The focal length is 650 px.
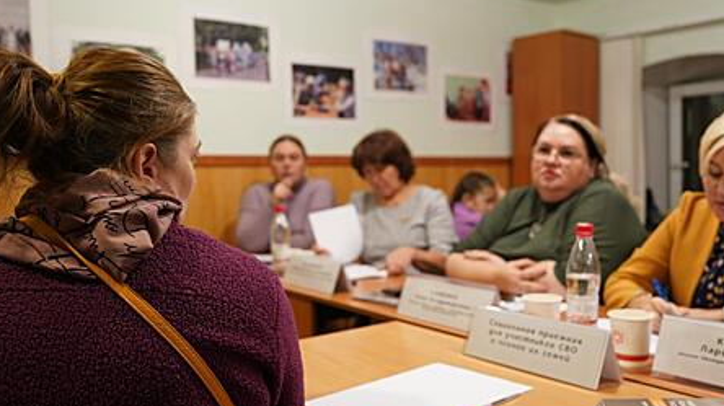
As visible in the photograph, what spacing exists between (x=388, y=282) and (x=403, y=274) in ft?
0.65

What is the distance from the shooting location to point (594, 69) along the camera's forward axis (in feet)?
16.9

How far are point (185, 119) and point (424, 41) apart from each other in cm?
406

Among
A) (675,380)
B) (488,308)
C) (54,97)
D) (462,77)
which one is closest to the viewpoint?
(54,97)

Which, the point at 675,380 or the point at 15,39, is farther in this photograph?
the point at 15,39

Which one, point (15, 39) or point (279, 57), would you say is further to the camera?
point (279, 57)

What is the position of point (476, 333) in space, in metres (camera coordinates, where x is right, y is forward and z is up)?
(0.26, 1.43, -0.29)

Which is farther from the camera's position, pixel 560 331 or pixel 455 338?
pixel 455 338

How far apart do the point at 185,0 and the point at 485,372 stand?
310cm

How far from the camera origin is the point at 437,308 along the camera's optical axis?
5.69 feet

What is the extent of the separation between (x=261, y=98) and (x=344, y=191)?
847 millimetres

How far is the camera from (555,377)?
1.25m

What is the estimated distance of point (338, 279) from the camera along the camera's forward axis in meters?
2.20

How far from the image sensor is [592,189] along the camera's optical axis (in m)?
2.12

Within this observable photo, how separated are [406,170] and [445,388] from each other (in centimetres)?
210

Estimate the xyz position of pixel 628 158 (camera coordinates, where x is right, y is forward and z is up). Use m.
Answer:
(2.12, 5.06, 0.35)

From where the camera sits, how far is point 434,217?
3.11m

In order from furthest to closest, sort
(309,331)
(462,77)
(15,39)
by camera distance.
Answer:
(462,77) → (15,39) → (309,331)

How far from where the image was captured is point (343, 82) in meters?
4.31

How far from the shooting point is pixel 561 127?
7.12 feet

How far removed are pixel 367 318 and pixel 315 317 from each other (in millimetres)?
283

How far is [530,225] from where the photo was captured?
2.31 meters

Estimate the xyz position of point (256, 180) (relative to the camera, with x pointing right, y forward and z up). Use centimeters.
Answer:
(-65, 400, 14)
